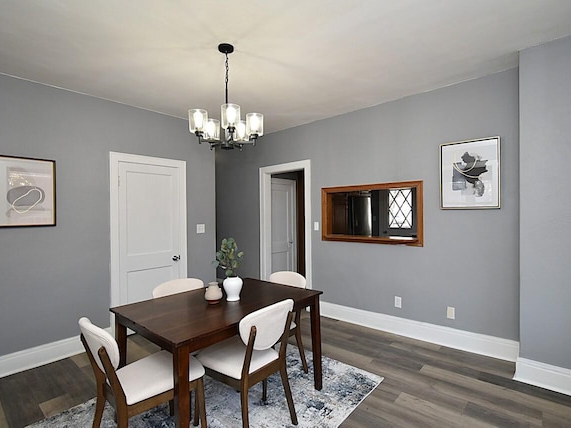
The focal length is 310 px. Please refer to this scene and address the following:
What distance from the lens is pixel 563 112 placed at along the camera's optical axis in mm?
2265

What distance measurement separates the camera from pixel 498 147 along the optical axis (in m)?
2.78

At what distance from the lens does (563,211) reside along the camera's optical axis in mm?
2265

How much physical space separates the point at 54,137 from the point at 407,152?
11.7ft

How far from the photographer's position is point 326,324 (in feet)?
12.5

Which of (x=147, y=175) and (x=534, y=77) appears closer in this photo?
(x=534, y=77)

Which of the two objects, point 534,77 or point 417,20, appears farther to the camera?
point 534,77

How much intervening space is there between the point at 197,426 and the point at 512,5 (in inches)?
129

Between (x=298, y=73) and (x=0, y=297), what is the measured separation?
10.6 ft

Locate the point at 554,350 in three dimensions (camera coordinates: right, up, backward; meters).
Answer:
(2.02, -1.02, -2.32)

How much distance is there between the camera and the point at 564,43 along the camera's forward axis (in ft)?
7.43

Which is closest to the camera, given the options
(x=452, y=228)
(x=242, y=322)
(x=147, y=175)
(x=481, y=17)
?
(x=242, y=322)

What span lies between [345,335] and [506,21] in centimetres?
307

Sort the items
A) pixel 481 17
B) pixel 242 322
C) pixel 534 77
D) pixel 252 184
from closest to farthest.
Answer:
1. pixel 242 322
2. pixel 481 17
3. pixel 534 77
4. pixel 252 184

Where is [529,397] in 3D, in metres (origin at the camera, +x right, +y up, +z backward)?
(1.76, -1.32, -2.23)

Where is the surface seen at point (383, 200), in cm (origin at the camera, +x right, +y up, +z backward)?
(112, 15, -356)

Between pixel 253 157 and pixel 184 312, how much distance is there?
3.34 metres

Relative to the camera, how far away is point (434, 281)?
321cm

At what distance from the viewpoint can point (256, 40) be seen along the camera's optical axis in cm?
224

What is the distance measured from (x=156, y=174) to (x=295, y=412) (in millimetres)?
2975

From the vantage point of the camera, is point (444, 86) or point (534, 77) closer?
point (534, 77)

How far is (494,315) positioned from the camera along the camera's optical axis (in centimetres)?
286

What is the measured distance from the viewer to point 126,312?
2014mm
